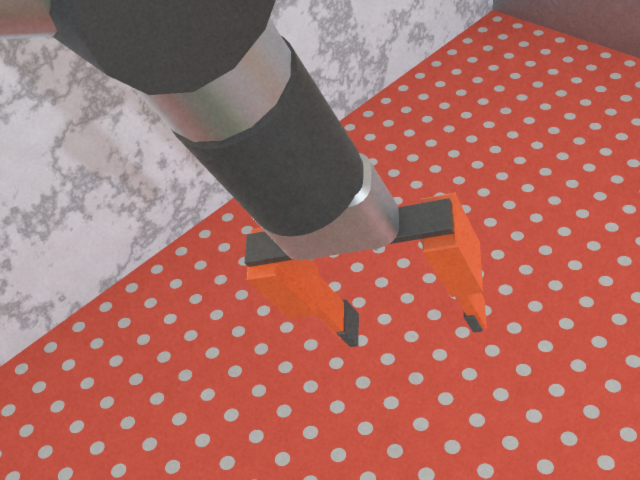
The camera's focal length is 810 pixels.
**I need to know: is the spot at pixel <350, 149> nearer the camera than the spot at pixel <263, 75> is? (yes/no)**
no

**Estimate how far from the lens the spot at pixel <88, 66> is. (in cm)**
76.5

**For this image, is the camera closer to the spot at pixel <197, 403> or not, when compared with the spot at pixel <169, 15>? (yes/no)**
no

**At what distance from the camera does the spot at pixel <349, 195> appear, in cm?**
34.4

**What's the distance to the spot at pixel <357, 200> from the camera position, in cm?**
35.1

